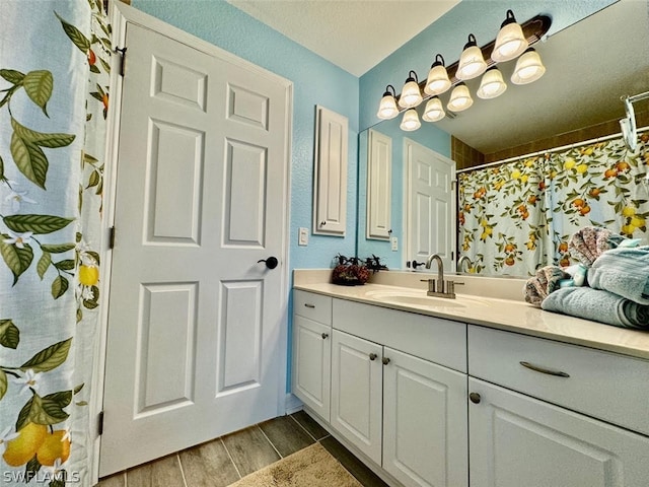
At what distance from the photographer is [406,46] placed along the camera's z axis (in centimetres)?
178

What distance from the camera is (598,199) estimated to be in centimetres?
104

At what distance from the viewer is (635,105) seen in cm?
98

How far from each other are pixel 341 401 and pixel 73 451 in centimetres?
96

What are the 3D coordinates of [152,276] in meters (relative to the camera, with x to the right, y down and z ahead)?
(-0.81, 0.16, 1.23)

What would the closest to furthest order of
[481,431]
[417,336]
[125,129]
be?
[481,431], [417,336], [125,129]

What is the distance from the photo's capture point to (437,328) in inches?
34.9

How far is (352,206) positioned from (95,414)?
182 cm

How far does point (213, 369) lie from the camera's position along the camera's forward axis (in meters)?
1.36

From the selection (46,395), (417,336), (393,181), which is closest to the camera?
(46,395)

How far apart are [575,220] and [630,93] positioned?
501 mm

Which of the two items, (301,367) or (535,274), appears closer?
(535,274)

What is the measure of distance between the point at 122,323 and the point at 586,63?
2.32m

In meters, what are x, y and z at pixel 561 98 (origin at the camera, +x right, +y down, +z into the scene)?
(1.06, -0.65, 1.16)

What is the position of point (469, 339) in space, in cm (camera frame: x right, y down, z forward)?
(45, 30, 81)

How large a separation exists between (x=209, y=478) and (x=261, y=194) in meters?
1.38

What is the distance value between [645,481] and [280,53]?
2.29 metres

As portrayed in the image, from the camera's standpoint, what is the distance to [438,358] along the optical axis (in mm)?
881

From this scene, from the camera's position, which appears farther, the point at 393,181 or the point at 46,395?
the point at 393,181

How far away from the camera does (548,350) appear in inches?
25.8

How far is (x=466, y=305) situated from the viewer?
3.74ft

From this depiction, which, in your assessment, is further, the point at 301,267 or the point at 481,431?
the point at 301,267

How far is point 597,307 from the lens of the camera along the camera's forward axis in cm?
74
